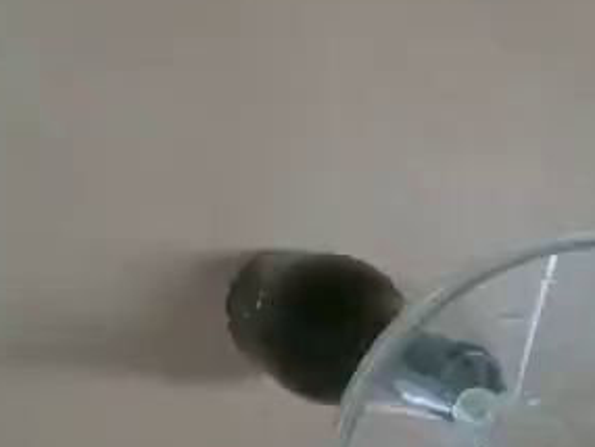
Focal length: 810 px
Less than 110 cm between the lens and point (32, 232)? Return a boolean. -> True
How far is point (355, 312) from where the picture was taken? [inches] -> ~16.3 in.
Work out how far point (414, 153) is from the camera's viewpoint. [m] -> ~0.604 m.
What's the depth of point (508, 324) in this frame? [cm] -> ~18.9 cm.
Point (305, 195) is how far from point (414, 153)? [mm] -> ~90 mm.
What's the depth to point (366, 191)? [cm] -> ~59.5 cm.
